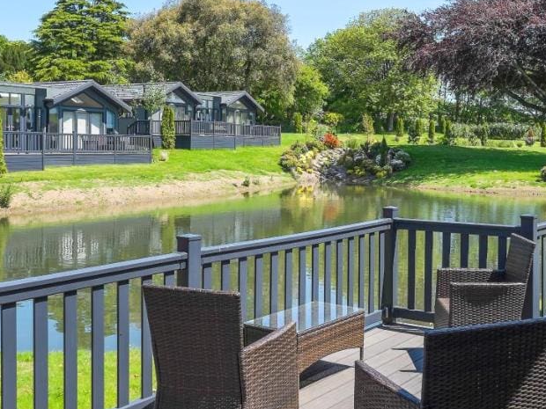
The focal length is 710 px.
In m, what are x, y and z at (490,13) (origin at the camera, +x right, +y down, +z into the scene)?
(7.80, -6.87, 24.56)

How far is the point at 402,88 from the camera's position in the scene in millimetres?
45055

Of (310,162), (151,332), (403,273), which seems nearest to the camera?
(151,332)

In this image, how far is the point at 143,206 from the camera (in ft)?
71.8

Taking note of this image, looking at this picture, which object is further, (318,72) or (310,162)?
(318,72)

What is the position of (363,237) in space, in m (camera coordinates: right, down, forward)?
(0.68, 0.25, 5.26)

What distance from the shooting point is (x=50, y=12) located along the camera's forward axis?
155 ft

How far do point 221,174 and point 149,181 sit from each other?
13.2ft

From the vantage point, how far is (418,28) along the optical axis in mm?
27504

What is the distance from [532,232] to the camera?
4.81 m

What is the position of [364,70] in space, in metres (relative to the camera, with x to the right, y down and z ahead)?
(6.32, -9.28, 48.32)

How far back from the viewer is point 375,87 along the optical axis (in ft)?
151

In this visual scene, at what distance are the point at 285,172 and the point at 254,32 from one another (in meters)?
15.3

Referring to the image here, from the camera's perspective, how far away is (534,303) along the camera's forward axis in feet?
15.9

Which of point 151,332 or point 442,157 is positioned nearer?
point 151,332

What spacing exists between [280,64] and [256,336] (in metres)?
41.1

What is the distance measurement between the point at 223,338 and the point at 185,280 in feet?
2.84

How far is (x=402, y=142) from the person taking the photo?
1442 inches

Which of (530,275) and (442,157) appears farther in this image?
(442,157)

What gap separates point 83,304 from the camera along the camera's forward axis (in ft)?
28.9

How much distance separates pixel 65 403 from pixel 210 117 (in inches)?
1387

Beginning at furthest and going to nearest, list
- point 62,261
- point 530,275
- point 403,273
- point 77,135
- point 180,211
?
1. point 77,135
2. point 180,211
3. point 62,261
4. point 403,273
5. point 530,275

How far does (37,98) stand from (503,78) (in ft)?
62.4
